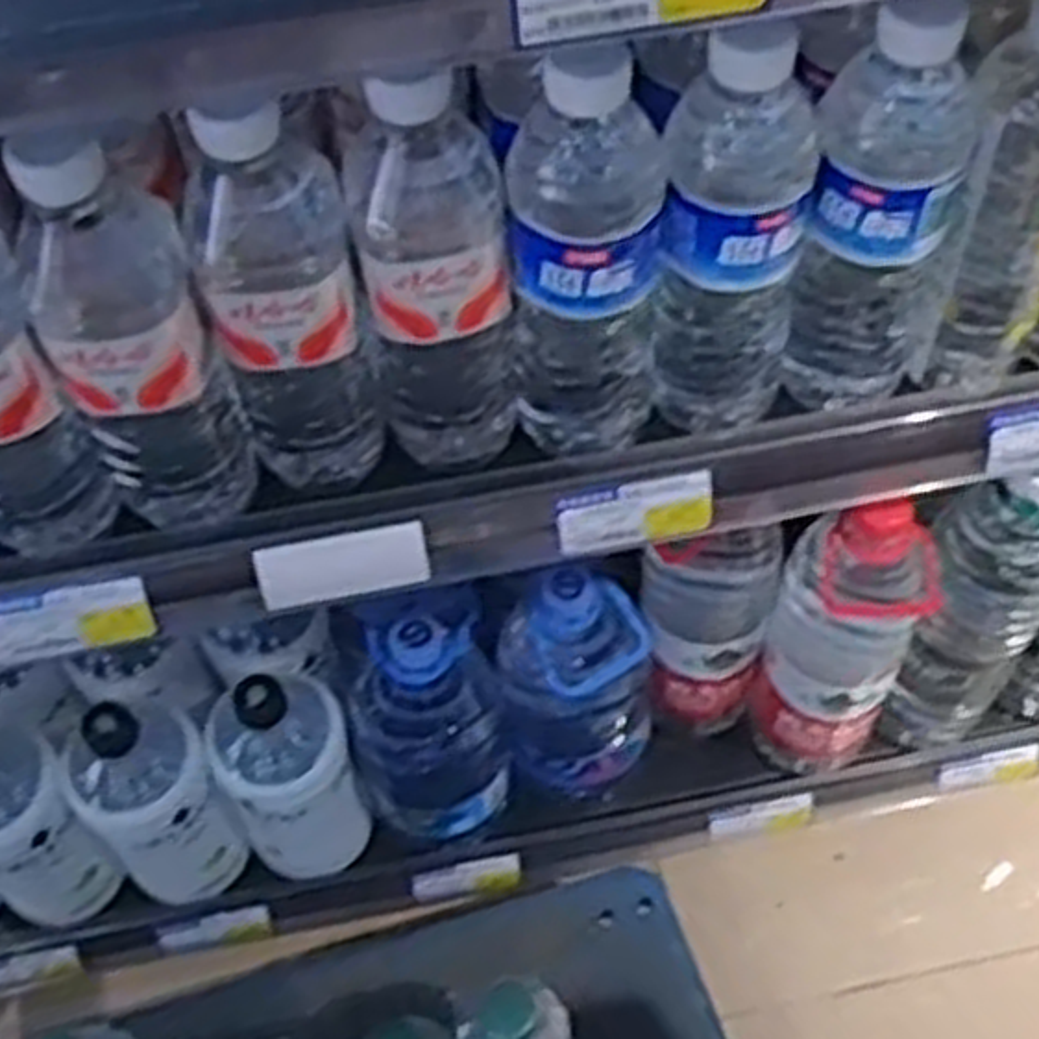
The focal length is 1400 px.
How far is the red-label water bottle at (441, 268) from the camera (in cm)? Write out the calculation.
Edge pixels: (402, 74), (470, 467)
True size ≈ 16.9 cm
Size in pixels = √((470 - 402)² + (467 - 74)²) = 399 px
Distance = focal length · true size / size in pixels = 1400 · 16.9 / 399 = 59.3 cm
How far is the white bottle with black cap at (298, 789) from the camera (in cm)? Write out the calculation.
Edge pixels: (259, 673), (314, 879)
True size ≈ 13.6 cm
Size in pixels = √((314 - 259)² + (879 - 673)²) = 213 px
Distance = focal length · true size / size in pixels = 1400 · 13.6 / 213 = 89.4 cm
